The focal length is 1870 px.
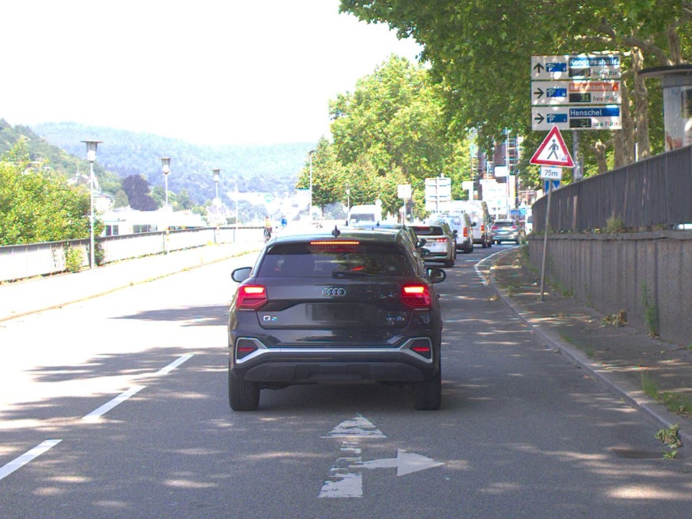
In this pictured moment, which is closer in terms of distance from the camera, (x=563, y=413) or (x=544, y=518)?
(x=544, y=518)

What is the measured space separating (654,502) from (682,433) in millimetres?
3112

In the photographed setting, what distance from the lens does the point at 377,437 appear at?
44.3ft

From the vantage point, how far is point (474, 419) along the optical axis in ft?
48.5

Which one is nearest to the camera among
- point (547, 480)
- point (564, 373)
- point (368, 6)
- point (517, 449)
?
point (547, 480)

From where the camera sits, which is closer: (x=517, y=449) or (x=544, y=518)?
(x=544, y=518)

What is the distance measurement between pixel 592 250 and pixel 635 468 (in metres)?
22.8

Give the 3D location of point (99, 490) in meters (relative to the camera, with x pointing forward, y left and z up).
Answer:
(10.89, 1.42, -1.33)

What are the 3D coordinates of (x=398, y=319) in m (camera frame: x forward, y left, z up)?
(14.93, -0.42, -0.48)

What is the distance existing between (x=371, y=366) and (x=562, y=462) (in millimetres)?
3127

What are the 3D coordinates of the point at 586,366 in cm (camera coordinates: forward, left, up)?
(1992, -257, -113)

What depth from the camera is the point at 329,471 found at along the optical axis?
38.8ft

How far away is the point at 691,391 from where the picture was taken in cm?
1584

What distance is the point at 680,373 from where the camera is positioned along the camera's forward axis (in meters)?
17.9

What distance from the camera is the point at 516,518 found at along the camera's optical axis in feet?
32.1

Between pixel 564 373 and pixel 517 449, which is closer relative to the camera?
pixel 517 449

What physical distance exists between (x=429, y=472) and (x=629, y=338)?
1196 centimetres

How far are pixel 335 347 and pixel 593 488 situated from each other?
14.3 feet

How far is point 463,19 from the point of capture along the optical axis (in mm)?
41028

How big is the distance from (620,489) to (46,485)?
338cm

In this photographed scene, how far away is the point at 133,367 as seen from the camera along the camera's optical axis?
20126mm

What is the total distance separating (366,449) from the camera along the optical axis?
502 inches

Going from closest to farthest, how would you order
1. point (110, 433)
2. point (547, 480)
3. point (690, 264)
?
1. point (547, 480)
2. point (110, 433)
3. point (690, 264)
